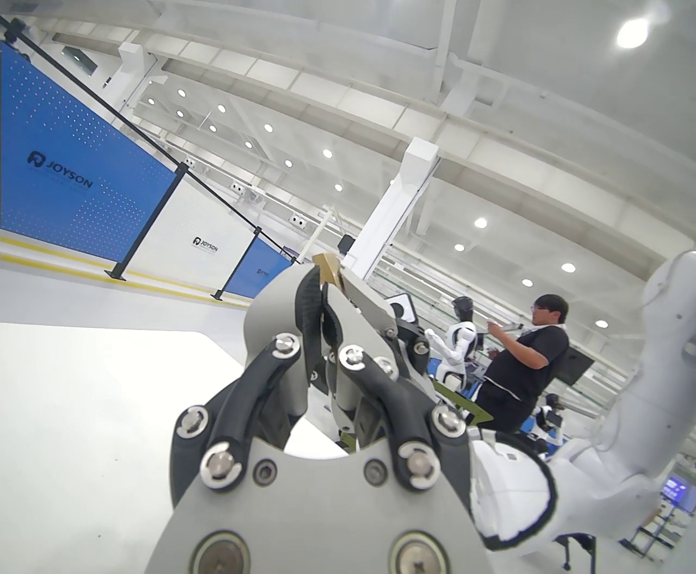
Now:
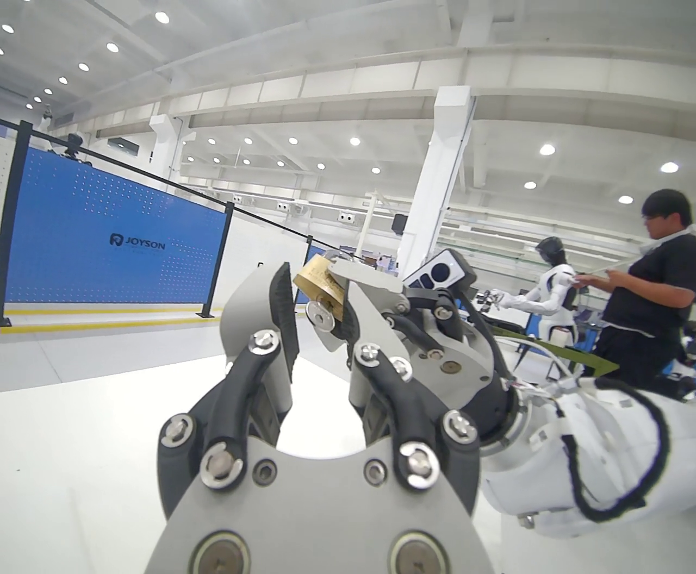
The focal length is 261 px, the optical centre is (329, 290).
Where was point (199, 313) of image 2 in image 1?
[108, 271]
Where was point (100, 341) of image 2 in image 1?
out of view
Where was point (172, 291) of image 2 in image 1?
[83, 237]
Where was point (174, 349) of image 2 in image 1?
[66, 304]
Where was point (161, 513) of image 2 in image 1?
[40, 500]
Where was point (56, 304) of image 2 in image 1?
out of view
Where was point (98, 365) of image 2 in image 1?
out of view
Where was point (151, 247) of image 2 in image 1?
[74, 180]
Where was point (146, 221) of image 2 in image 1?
[78, 150]
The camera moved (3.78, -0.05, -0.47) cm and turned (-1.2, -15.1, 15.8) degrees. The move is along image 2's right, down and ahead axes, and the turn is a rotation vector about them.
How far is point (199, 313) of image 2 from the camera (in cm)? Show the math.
Same point in image 1: (108, 271)
Lens distortion: too large to triangulate
Depth by eye ≈ 258.4 cm
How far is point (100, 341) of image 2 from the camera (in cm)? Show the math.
Same point in image 1: out of view, so can't triangulate
Depth by eye ≈ 155.1 cm
